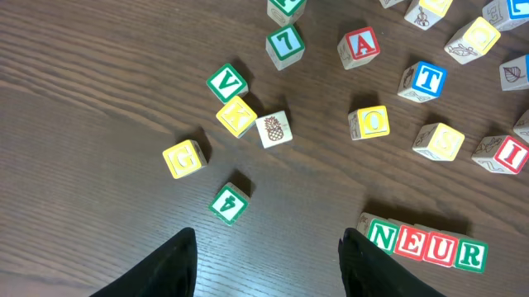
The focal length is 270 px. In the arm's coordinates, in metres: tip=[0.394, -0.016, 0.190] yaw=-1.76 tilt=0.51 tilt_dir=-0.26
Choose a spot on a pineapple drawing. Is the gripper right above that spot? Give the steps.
Pineapple drawing: pixel (273, 124)
Going straight down, the gripper lands at: (257, 189)
Error right in the image: about 0.015 m
Error up in the image: about 0.067 m
Image right, in the arm's axes = (cos(yaw), sin(yaw)) = (cos(-1.76), sin(-1.76)) = (-0.188, -0.982)
Image up, in the arm's axes = (-sin(yaw), cos(yaw)) = (0.982, -0.188)
Move = error right * image right + error up * image up = 0.015 * (-0.188, -0.982) + 0.067 * (0.982, -0.188) = (0.063, -0.027) m
Goal = tip + move = (0.394, -0.016) + (0.063, -0.027) = (0.457, -0.043) m
Distance to move = sqrt(0.063^2 + (-0.027)^2) = 0.069 m
Lined up (within 0.02 m)? 0.069 >= 0.02, so no
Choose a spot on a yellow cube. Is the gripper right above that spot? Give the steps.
Yellow cube: pixel (235, 115)
Going straight down, the gripper lands at: (257, 189)
Error right in the image: about -0.022 m
Error up in the image: about 0.075 m
Image right, in the arm's axes = (cos(yaw), sin(yaw)) = (cos(-1.76), sin(-1.76)) = (-0.188, -0.982)
Image up, in the arm's axes = (-sin(yaw), cos(yaw)) = (0.982, -0.188)
Move = error right * image right + error up * image up = -0.022 * (-0.188, -0.982) + 0.075 * (0.982, -0.188) = (0.078, 0.008) m
Goal = tip + move = (0.394, -0.016) + (0.078, 0.008) = (0.472, -0.008) m
Distance to move = sqrt(0.078^2 + 0.008^2) = 0.078 m
Lined up (within 0.02 m)? 0.078 >= 0.02, so no
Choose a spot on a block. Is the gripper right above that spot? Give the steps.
Block: pixel (473, 40)
Going straight down, the gripper lands at: (257, 189)
Error right in the image: about 0.218 m
Error up in the image: about 0.155 m
Image right, in the arm's axes = (cos(yaw), sin(yaw)) = (cos(-1.76), sin(-1.76)) = (-0.188, -0.982)
Image up, in the arm's axes = (-sin(yaw), cos(yaw)) = (0.982, -0.188)
Move = error right * image right + error up * image up = 0.218 * (-0.188, -0.982) + 0.155 * (0.982, -0.188) = (0.111, -0.243) m
Goal = tip + move = (0.394, -0.016) + (0.111, -0.243) = (0.505, -0.259) m
Distance to move = sqrt(0.111^2 + (-0.243)^2) = 0.267 m
Lined up (within 0.02 m)? 0.267 >= 0.02, so no
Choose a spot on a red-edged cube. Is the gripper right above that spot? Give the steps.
Red-edged cube: pixel (441, 244)
Going straight down, the gripper lands at: (257, 189)
Error right in the image: about 0.184 m
Error up in the image: about -0.051 m
Image right, in the arm's axes = (cos(yaw), sin(yaw)) = (cos(-1.76), sin(-1.76)) = (-0.188, -0.982)
Image up, in the arm's axes = (-sin(yaw), cos(yaw)) = (0.982, -0.188)
Move = error right * image right + error up * image up = 0.184 * (-0.188, -0.982) + (-0.051) * (0.982, -0.188) = (-0.085, -0.171) m
Goal = tip + move = (0.394, -0.016) + (-0.085, -0.171) = (0.309, -0.187) m
Distance to move = sqrt((-0.085)^2 + (-0.171)^2) = 0.191 m
Lined up (within 0.02 m)? 0.191 >= 0.02, so no
